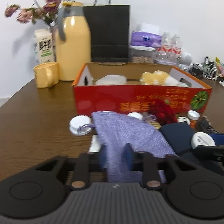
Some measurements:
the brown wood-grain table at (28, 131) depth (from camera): 8.9 inches
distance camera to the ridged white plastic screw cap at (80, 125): 8.6 inches
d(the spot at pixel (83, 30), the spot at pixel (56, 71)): 7.1 inches
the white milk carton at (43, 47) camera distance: 17.8 inches
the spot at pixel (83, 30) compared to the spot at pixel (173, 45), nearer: the spot at pixel (83, 30)
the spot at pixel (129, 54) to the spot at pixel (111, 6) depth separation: 5.6 inches
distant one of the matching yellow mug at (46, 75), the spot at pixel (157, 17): the spot at pixel (157, 17)
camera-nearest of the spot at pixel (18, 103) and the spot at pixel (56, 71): the spot at pixel (18, 103)
